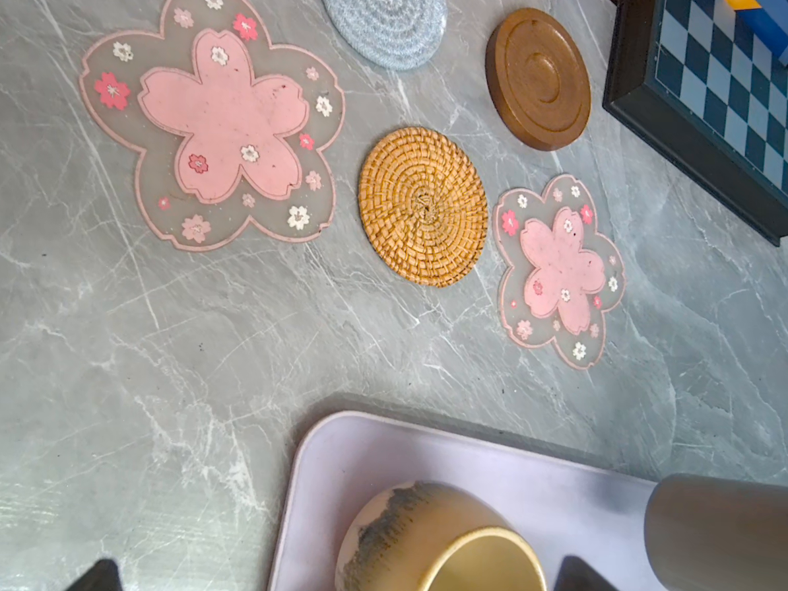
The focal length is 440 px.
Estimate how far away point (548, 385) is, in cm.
35.6
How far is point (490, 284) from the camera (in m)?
0.340
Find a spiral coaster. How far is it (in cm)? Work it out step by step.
Location: (424, 202)
Opposite edges: (423, 128), (423, 283)
Span in pixels = 283 - 128 = 155 px
Actual span ≈ 10.6 cm
Depth = focal length * actual span / span in pixels = 440 * 10.6 / 155 = 30.1 cm
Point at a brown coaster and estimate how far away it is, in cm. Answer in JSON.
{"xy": [538, 78], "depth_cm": 37.1}
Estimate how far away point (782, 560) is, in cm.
23.8
